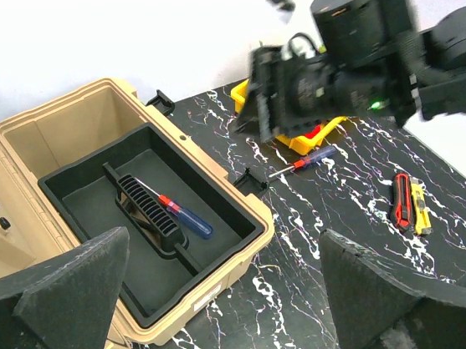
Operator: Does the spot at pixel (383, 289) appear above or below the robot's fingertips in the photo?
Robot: In the photo, the spot at pixel (383, 289) is below the robot's fingertips.
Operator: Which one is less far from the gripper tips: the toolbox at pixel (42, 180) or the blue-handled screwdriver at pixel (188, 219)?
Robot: Weighing the toolbox at pixel (42, 180) against the blue-handled screwdriver at pixel (188, 219), the one closer to the hand is the blue-handled screwdriver.
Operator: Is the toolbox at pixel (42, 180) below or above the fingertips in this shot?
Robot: In the shot, the toolbox at pixel (42, 180) is above the fingertips.
